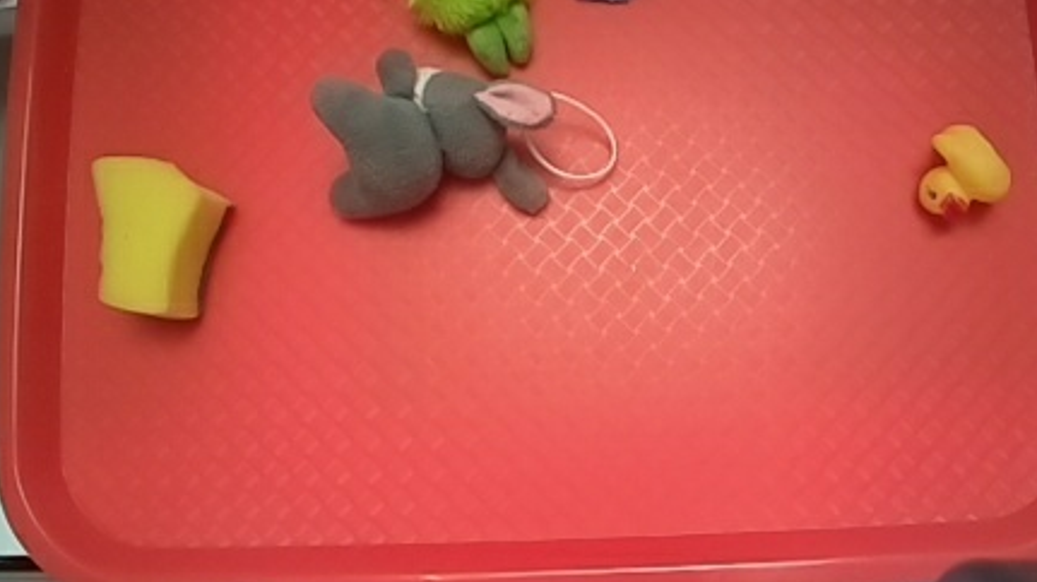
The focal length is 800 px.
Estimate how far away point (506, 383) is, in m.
0.306
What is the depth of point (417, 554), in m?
0.297
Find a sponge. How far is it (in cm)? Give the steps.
Pixel: (157, 234)
Edge pixels: (140, 312), (165, 163)
Size in pixels = sqrt((165 - 140)**2 + (312 - 163)**2) = 151 px
Physical size ~ 5.6 cm
Depth = focal length * physical size / size in pixels = 800 * 5.6 / 151 = 29.7 cm
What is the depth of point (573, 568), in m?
0.290
